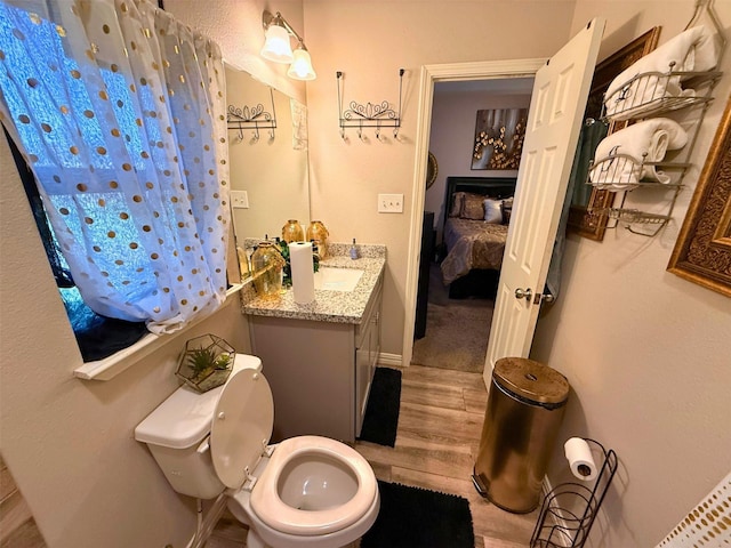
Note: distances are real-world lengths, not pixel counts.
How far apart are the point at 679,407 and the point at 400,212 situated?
5.23 feet

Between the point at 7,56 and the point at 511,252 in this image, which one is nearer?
the point at 7,56

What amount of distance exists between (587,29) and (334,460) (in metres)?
1.96

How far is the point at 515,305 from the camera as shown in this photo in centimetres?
167

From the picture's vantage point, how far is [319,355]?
4.81 ft

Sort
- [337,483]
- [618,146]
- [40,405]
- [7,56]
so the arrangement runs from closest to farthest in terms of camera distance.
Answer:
[7,56] → [40,405] → [618,146] → [337,483]

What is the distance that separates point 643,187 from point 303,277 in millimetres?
1336

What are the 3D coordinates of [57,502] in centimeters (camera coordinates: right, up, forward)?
(-73, -55, 70)

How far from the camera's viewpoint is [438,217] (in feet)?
16.4

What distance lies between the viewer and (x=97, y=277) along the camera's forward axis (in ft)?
2.34

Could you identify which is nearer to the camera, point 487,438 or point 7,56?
point 7,56

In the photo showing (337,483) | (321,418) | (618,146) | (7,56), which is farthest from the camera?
(321,418)

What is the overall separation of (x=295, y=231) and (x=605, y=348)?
65.3 inches

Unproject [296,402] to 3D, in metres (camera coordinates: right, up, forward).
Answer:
(-0.38, -0.70, 1.60)

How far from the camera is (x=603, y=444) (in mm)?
1088

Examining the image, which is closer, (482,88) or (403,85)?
(403,85)

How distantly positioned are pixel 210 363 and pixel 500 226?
395 cm

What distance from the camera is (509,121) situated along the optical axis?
432 centimetres

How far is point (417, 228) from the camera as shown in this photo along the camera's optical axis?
2.04 m

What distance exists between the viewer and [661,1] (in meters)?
0.98

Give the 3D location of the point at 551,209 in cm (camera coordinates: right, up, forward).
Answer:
(82, 29, 129)

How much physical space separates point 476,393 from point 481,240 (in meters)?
1.74

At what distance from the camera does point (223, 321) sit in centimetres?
128
